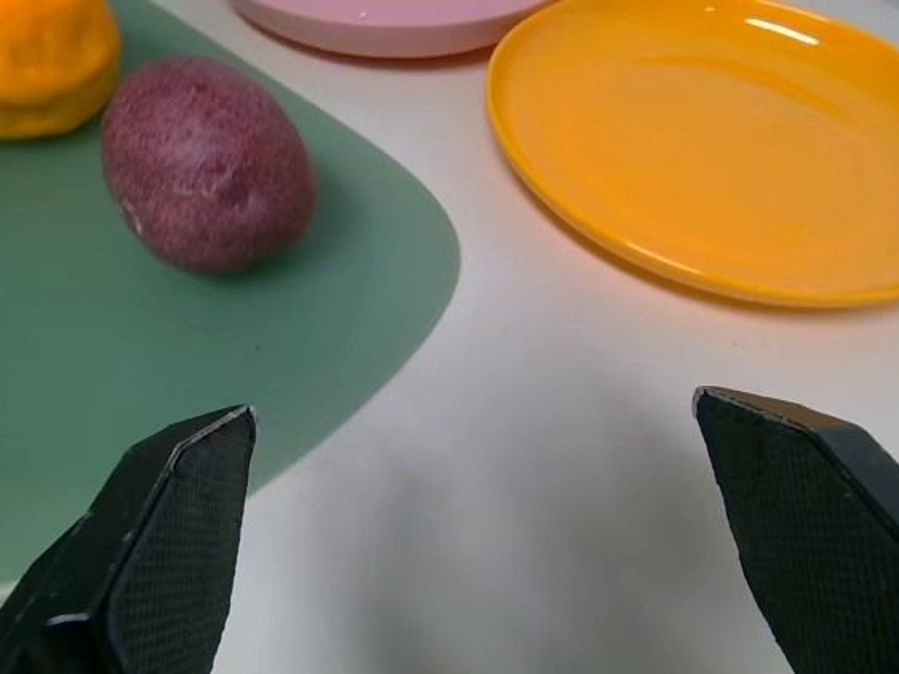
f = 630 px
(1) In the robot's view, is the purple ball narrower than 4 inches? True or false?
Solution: true
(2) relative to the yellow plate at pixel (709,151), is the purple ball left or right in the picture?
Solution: left
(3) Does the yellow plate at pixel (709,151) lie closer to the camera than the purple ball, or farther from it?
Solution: farther
